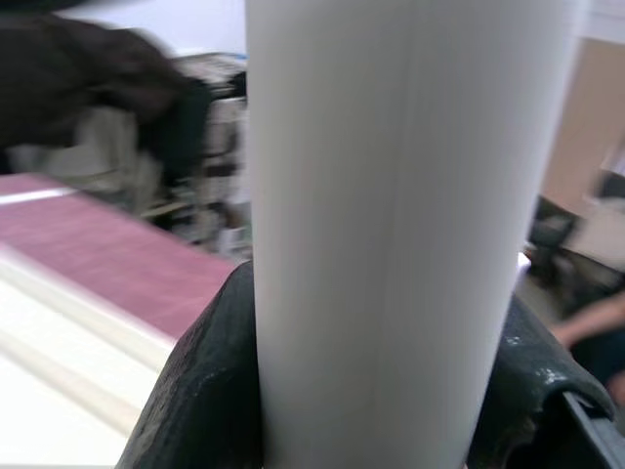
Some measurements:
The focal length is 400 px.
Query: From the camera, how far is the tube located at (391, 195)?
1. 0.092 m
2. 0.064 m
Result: 2.
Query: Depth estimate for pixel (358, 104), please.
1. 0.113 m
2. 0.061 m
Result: 2.
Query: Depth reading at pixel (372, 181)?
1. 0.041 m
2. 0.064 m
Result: 2.
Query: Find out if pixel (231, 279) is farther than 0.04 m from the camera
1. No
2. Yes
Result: 2.
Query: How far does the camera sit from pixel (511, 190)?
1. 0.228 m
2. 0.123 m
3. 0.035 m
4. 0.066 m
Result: 4.
